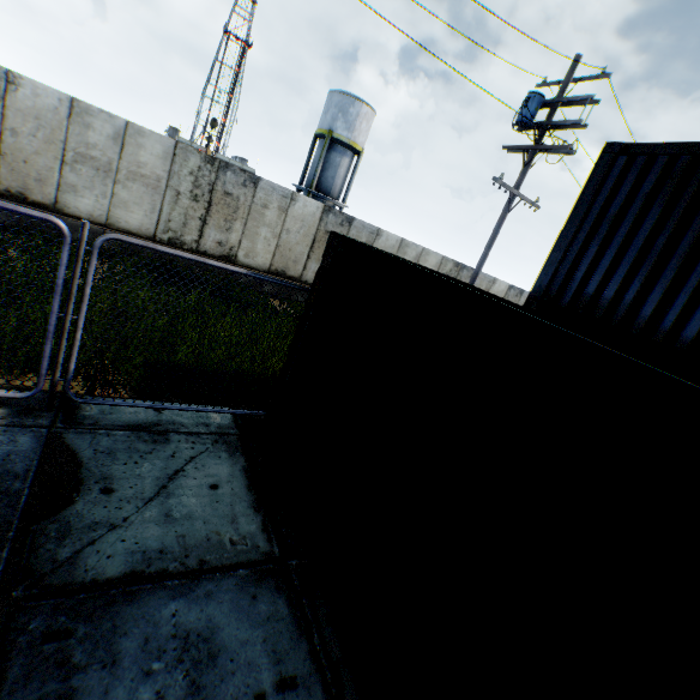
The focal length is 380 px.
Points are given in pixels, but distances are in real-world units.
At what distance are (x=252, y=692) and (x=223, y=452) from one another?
2.60 meters

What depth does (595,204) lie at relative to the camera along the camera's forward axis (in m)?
6.35

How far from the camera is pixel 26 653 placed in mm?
2469

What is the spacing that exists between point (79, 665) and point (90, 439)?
2.34m

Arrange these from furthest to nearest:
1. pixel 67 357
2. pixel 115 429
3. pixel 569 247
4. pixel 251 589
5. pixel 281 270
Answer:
pixel 281 270, pixel 569 247, pixel 67 357, pixel 115 429, pixel 251 589

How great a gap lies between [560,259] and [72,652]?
7.71 meters

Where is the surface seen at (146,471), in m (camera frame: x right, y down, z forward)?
(-2.16, 1.29, 4.15)

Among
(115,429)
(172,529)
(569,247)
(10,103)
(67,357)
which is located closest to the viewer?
(172,529)

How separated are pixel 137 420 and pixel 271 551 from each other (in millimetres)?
2428

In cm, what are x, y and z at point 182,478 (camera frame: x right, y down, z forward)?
(-182, 139, 425)

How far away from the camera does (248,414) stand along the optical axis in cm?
563

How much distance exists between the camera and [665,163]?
5583 millimetres

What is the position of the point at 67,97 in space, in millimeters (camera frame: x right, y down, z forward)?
(-7046, -6312, 9453)

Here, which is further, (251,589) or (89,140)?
(89,140)

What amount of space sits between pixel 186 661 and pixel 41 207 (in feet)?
38.9

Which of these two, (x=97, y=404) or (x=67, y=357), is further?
(x=67, y=357)

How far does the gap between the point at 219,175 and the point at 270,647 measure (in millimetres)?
12011

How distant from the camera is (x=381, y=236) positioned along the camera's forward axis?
1501cm

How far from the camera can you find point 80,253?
12.8 ft

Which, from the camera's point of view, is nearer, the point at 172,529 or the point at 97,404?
the point at 172,529

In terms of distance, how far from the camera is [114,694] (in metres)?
2.44

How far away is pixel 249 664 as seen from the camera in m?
2.86

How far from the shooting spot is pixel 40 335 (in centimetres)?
555
